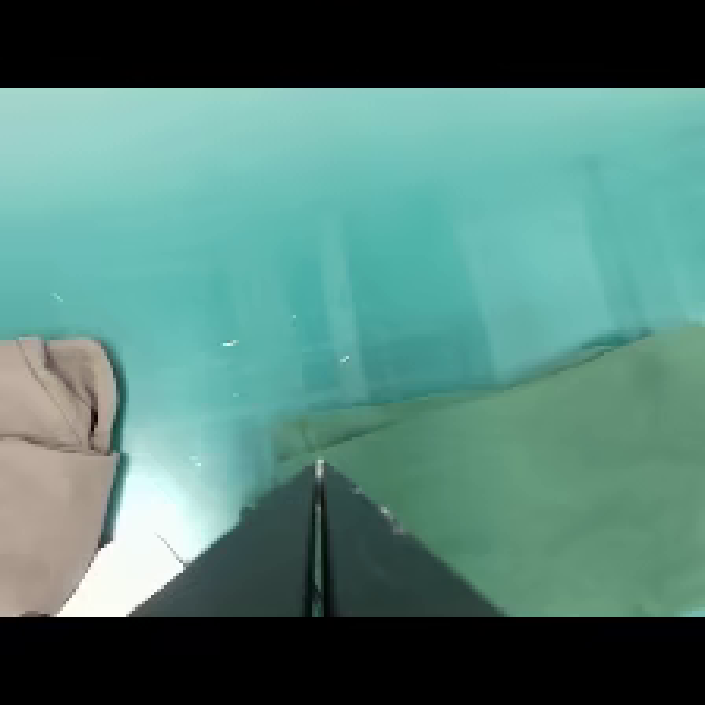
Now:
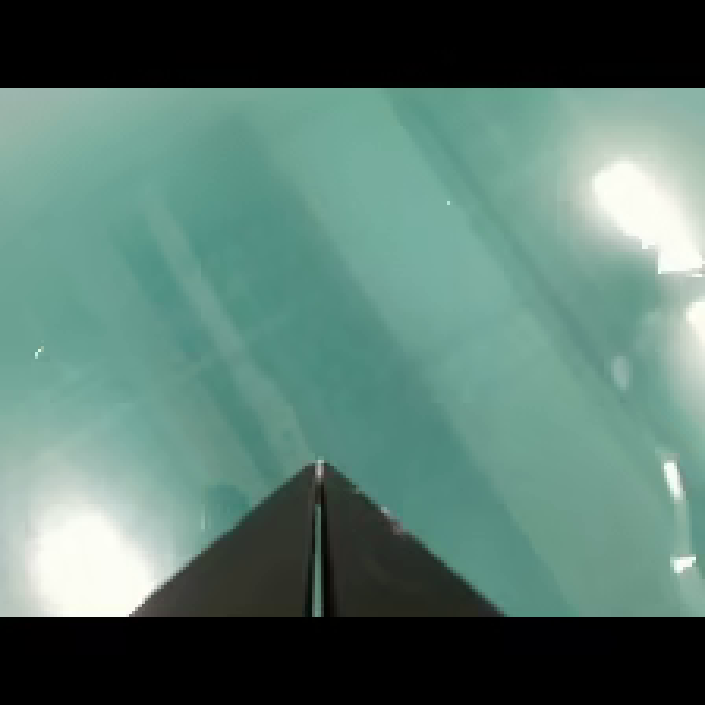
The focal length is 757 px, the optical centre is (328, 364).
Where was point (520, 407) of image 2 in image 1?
out of view
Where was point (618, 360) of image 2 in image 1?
out of view
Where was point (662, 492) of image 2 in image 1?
out of view
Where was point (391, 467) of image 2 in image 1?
[639, 584]
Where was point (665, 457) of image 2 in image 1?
out of view
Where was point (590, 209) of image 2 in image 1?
out of view
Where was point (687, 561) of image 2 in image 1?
out of view
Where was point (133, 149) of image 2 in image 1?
[484, 208]
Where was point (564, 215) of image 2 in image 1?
out of view
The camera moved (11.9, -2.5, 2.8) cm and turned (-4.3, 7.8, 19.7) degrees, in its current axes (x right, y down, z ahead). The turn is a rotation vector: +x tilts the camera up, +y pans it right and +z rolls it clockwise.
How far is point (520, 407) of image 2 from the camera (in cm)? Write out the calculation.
Match in image 1: out of view, so can't triangulate
Depth by eye ≈ 49.3 cm
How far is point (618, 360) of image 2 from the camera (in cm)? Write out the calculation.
Match in image 1: out of view, so can't triangulate
Depth by eye ≈ 50.7 cm
